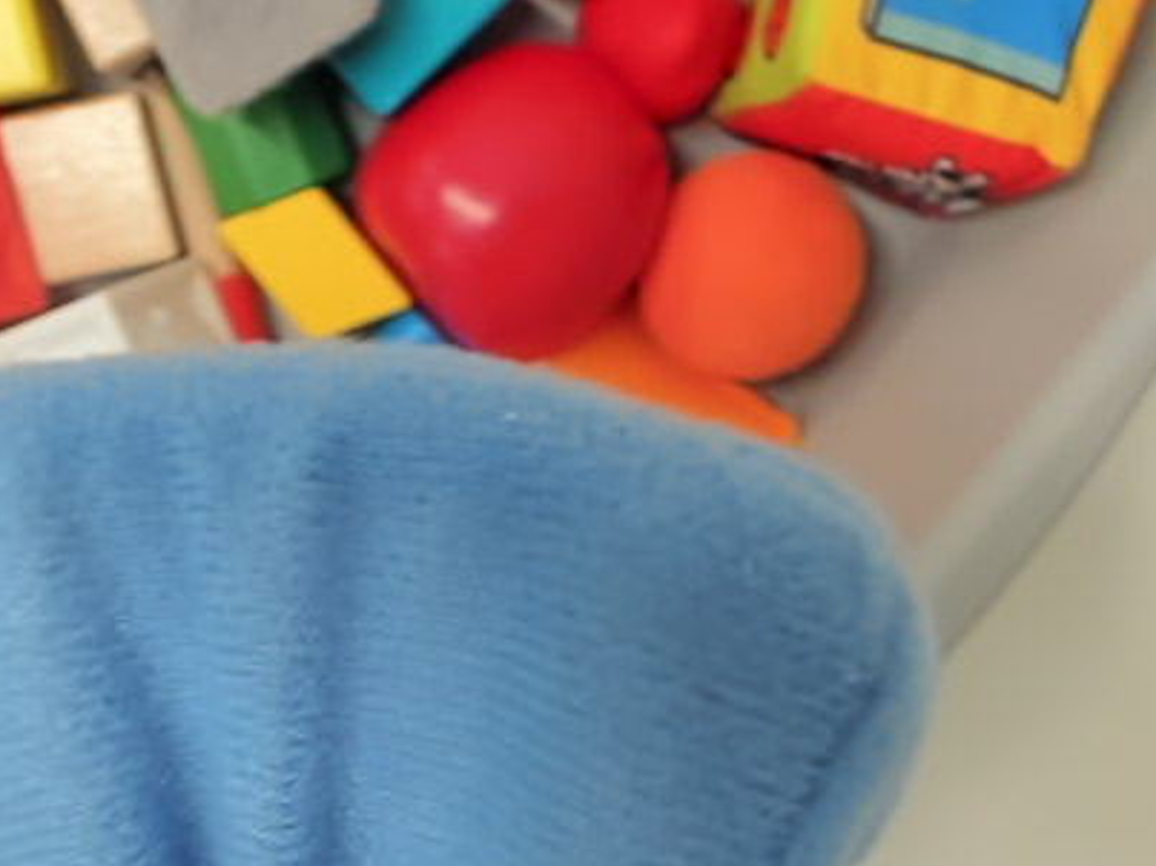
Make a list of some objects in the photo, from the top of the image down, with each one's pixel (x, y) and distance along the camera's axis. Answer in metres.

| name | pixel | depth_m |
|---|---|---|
| green block | [273, 147] | 0.388 |
| wooden block | [90, 184] | 0.402 |
| red ball | [523, 196] | 0.362 |
| yellow block | [305, 250] | 0.394 |
| orange ball | [758, 268] | 0.380 |

